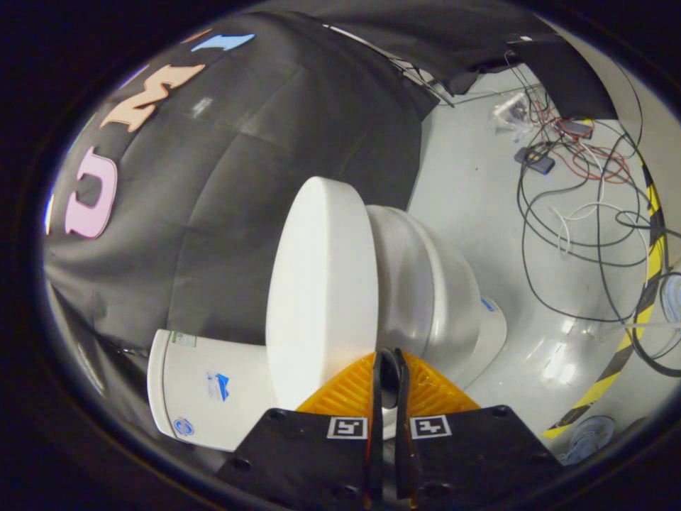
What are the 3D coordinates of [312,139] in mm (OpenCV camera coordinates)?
(-107, -415, 648)

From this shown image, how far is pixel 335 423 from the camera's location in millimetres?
60

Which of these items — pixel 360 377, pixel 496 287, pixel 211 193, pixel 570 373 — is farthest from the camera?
pixel 211 193

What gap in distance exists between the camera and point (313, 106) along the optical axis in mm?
616

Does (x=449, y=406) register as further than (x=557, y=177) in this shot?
No

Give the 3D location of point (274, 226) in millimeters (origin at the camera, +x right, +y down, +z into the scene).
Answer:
(-200, -99, 670)

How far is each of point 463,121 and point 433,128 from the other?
0.197 meters

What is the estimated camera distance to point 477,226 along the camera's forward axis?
57.1 centimetres

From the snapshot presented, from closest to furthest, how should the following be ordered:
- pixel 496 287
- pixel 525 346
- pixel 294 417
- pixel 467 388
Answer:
1. pixel 294 417
2. pixel 525 346
3. pixel 467 388
4. pixel 496 287

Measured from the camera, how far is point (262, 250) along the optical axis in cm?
67.0

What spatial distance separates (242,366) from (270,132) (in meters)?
0.702

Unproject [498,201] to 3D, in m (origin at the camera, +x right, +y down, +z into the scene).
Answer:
(0.445, -0.188, 0.543)

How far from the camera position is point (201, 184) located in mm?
547

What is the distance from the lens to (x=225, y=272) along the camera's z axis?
636mm

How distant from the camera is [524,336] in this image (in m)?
0.335

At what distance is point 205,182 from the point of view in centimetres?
55.1

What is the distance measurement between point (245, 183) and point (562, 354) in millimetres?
896

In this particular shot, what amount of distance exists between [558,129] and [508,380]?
0.838 metres

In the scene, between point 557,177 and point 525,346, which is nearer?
point 525,346

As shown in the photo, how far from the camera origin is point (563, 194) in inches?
14.48

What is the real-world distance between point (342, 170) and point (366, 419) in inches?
29.91

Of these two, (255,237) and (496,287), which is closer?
(496,287)

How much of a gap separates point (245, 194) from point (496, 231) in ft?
2.310
